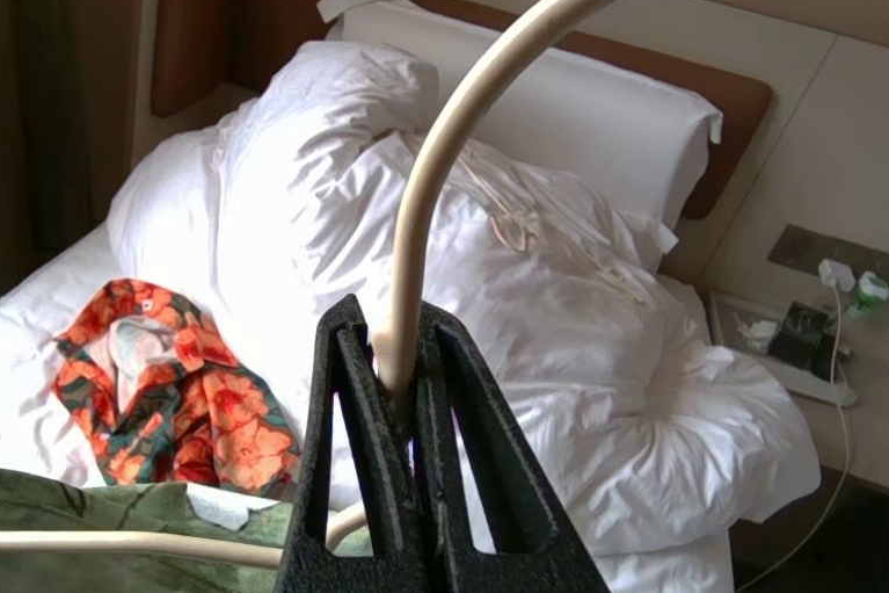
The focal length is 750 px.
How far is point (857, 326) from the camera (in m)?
1.665
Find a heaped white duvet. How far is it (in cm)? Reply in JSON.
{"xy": [520, 315], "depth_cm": 94.5}
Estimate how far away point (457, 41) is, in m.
1.312
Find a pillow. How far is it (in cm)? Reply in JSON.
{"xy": [578, 118], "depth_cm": 129.6}
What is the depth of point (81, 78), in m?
1.941
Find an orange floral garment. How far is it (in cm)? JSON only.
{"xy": [173, 396], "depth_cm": 95.6}
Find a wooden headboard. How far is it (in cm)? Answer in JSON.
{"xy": [196, 24], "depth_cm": 148.1}
